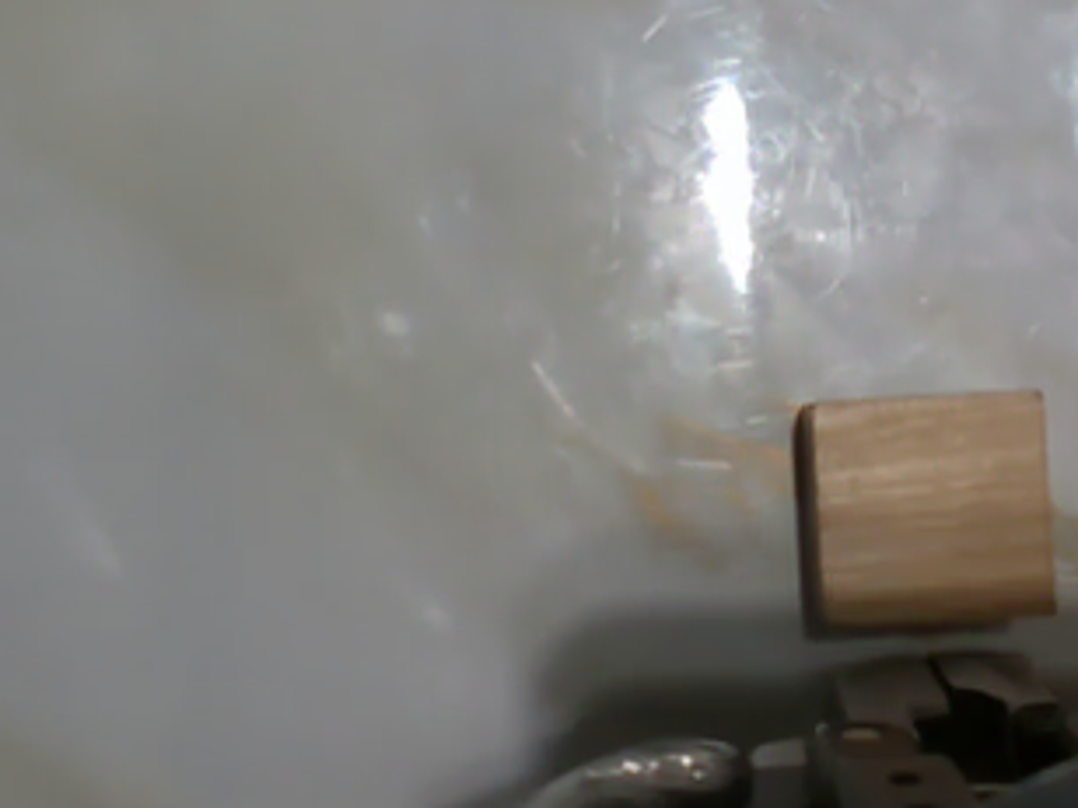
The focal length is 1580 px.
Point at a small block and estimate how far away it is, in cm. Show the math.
Pixel: (922, 508)
Edges: (799, 521), (1050, 507)
Size in the image = sqrt((1050 - 799)**2 + (521 - 507)**2) = 251 px
Physical size ~ 3.3 cm
Depth = focal length * physical size / size in the image = 1580 * 3.3 / 251 = 20.8 cm
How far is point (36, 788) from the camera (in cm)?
23.6
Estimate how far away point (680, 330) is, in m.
0.236
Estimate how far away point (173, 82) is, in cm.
23.9
